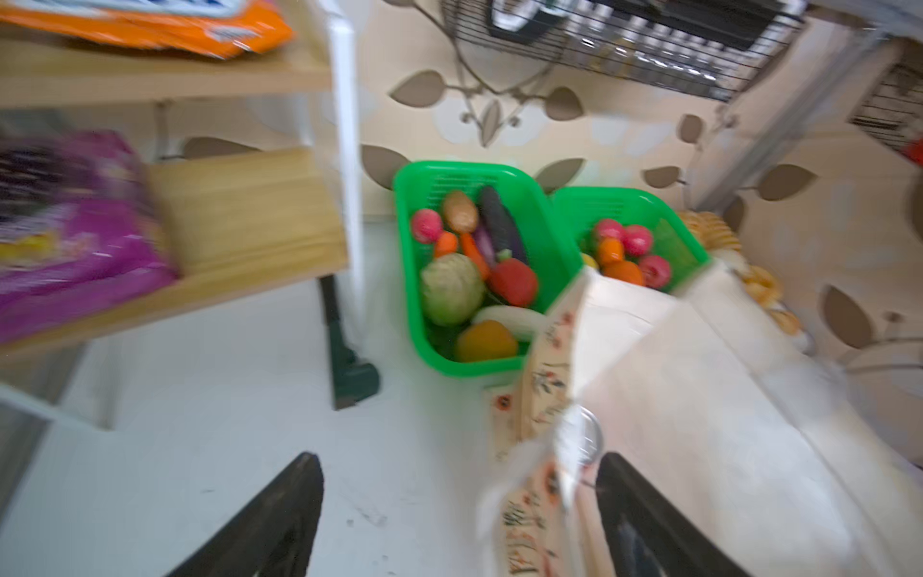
Given the gripper's current pointing direction, how far ahead of the fingertips is the shelf rack @ (257, 233)?
A. 692 mm
B. 264 mm
C. 427 mm
B.

Is the shelf rack @ (257, 233) left or right of the gripper, and by how much?
A. 207 mm to the left
B. 207 mm to the right
A.

